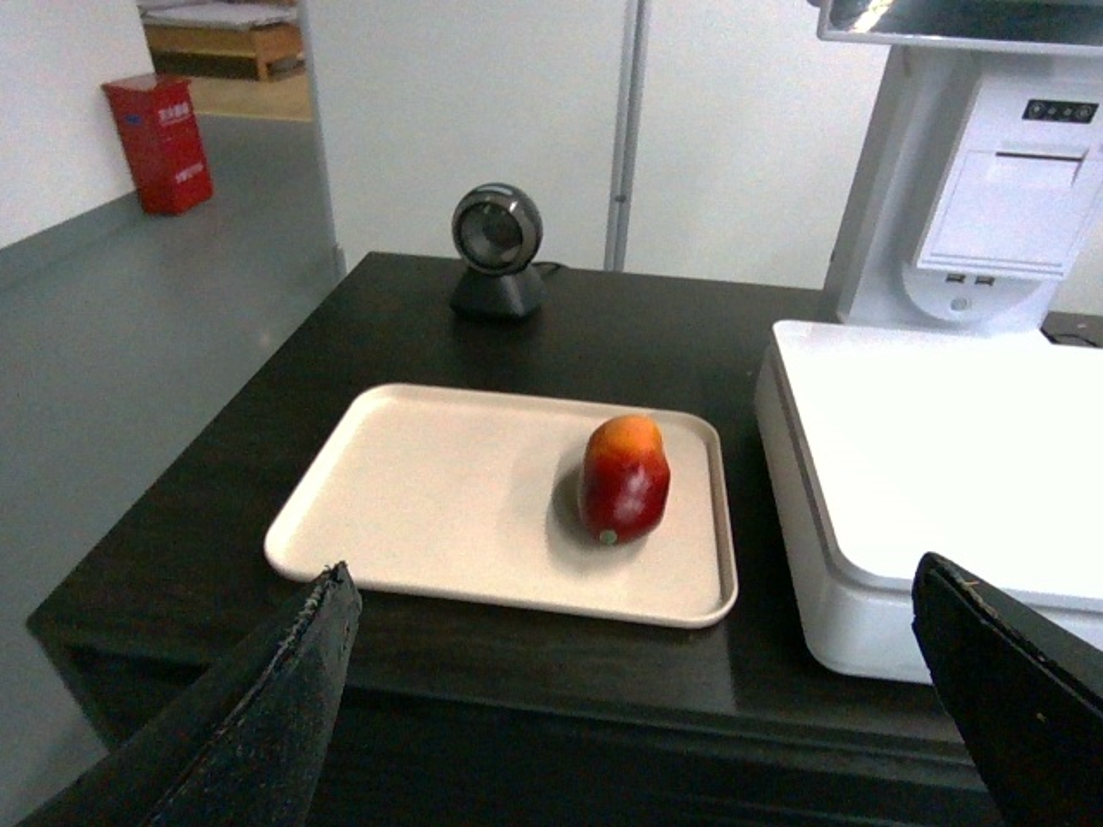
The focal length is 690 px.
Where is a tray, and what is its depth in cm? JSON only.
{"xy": [438, 490], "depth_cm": 50.5}
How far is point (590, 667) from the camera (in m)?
0.392
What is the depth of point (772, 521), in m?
0.494
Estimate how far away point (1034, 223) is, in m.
0.542
